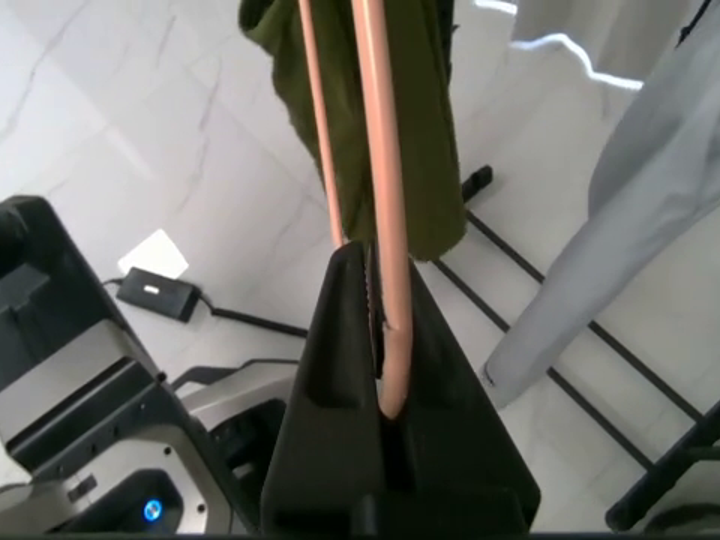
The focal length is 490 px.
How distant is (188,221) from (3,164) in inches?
28.21

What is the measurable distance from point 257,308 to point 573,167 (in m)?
0.87

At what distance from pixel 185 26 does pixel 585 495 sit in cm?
177.5

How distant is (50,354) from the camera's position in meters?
0.46

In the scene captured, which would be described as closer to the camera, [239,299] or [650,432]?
[650,432]

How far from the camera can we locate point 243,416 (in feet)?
2.89

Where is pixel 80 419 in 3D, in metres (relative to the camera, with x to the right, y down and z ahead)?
(-0.264, 0.141, 0.439)

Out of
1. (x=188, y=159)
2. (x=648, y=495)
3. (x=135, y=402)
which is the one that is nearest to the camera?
(x=135, y=402)

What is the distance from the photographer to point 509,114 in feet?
4.36

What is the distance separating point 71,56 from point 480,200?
1490 millimetres

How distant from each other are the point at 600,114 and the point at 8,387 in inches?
54.47

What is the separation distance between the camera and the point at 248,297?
122.3 centimetres

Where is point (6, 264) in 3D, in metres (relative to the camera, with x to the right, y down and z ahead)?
(-0.367, -0.006, 0.477)

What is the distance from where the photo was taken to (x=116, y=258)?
1302mm

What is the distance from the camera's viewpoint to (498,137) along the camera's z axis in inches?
51.41

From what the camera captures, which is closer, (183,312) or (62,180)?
(183,312)

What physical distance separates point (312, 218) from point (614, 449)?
2.809 feet

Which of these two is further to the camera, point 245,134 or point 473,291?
point 245,134

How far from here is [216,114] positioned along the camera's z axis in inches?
57.46

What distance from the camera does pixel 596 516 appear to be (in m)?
0.96

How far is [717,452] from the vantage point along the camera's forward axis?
85.9 cm

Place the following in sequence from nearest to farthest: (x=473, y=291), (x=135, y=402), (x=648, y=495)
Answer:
(x=135, y=402)
(x=648, y=495)
(x=473, y=291)

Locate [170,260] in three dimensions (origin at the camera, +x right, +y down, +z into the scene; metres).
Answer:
(-0.515, -0.028, 1.285)
